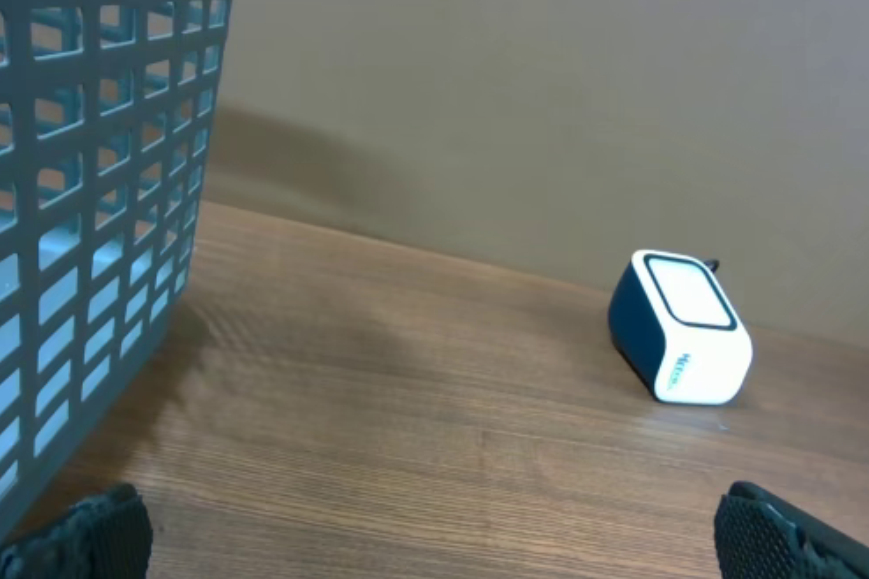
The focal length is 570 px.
> Moving forward 20 cm along where it's aimed, does the hand stay short of the white barcode scanner located at 683,340? Yes or no?
Yes.
> How far left or right should I steer the arm to line up with the white barcode scanner located at 683,340?
19.7 cm to the right.
